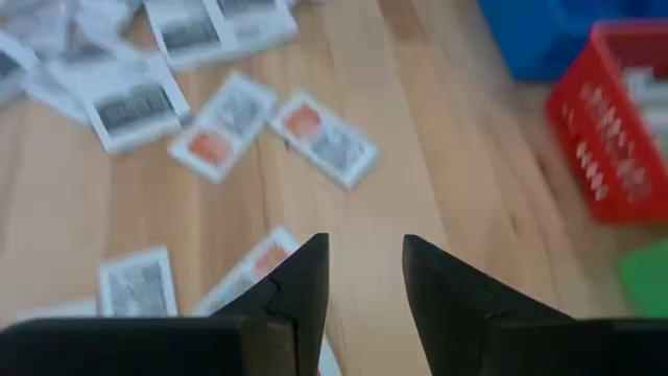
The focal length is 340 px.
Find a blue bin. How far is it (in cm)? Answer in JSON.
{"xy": [541, 27], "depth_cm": 20.3}
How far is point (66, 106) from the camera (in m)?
0.19
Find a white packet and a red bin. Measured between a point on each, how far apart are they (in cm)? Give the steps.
White packet: at (210, 147), depth ≈ 19.0 cm
Red bin: at (613, 153), depth ≈ 18.4 cm
Gap across the image ≈ 22.2 cm
Depth gap = 19.0 - 18.4 = 0.6 cm
Distance = sqrt(gap across the image^2 + depth gap^2) = sqrt(22.2^2 + 0.6^2) = 22.2 cm
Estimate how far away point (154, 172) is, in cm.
18.0
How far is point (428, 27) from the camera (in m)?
0.25
